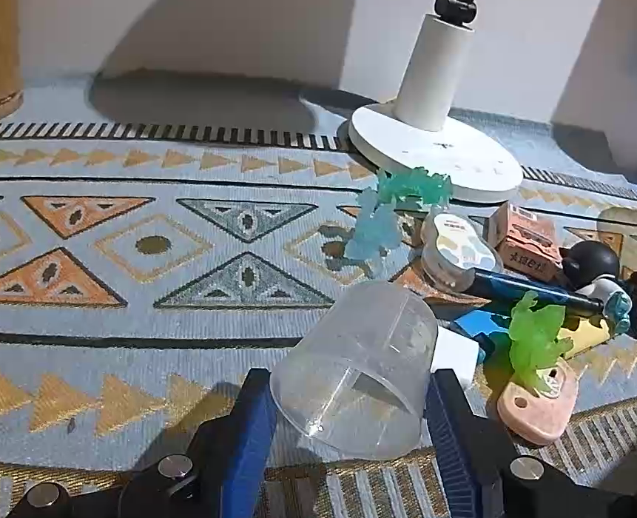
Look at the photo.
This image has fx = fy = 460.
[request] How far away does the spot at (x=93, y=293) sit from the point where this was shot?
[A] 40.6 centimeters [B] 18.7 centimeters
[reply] B
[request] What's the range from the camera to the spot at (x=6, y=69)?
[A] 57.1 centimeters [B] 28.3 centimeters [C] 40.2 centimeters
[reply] B
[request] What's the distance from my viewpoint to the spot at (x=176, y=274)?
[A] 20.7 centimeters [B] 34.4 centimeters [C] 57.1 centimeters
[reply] A
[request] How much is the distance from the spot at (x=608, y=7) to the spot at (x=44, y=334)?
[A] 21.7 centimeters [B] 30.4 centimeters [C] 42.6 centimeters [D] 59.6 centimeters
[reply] D
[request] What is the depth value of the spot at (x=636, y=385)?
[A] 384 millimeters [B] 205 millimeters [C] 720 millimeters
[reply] B
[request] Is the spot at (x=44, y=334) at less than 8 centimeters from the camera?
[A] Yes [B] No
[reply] B
